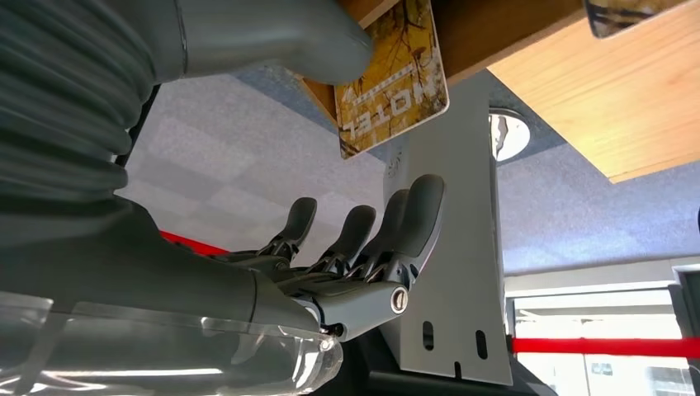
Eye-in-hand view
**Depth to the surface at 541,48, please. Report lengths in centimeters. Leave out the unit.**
23.8

